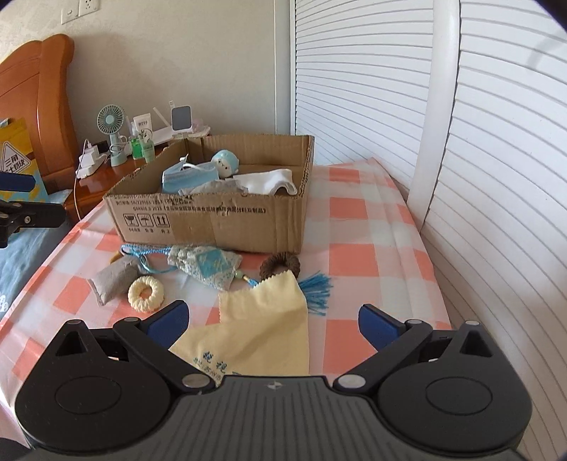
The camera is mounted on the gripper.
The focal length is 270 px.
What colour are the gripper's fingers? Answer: Black
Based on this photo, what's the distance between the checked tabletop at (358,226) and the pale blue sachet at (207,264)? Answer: ~197 millimeters
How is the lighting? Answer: Bright and even
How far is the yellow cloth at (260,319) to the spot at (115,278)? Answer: ~167 millimeters
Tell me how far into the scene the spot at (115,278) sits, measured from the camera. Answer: ~251 millimeters
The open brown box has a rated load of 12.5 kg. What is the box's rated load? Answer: The box's rated load is 12.5 kg.
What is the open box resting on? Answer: The open box is resting on the table.
